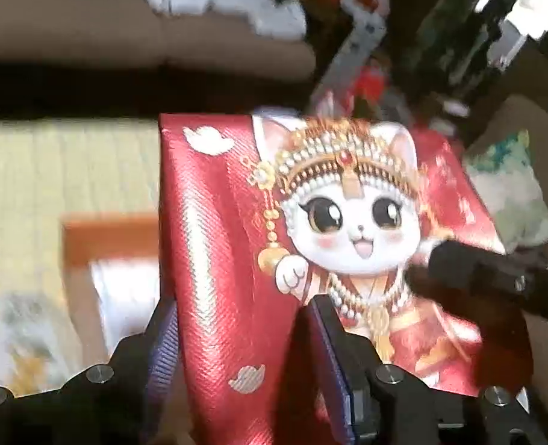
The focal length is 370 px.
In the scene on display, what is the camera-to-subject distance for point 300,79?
1.330 m

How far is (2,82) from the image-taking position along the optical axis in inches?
28.57

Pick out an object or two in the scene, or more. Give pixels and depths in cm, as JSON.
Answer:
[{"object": "red gift bag", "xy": [230, 288], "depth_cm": 12.4}, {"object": "orange-rimmed tray", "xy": [109, 227], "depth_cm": 35.8}]

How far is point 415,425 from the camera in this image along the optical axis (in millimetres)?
65

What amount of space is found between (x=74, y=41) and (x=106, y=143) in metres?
0.480

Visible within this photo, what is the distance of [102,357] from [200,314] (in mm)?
297

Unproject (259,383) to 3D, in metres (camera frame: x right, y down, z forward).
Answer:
(-0.004, 0.056, 0.120)

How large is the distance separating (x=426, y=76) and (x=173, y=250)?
116.80 inches

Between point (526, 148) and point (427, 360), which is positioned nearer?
point (427, 360)

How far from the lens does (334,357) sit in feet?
0.301

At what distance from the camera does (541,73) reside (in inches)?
52.16

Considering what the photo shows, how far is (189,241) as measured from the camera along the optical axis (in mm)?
122

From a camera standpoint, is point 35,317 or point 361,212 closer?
point 361,212

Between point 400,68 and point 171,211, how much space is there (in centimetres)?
246.2

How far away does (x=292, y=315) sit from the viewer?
131 millimetres

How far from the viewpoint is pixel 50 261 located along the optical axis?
37.6cm

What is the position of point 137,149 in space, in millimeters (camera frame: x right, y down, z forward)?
(-218, -116, 557)

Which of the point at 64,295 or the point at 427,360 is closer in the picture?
the point at 427,360
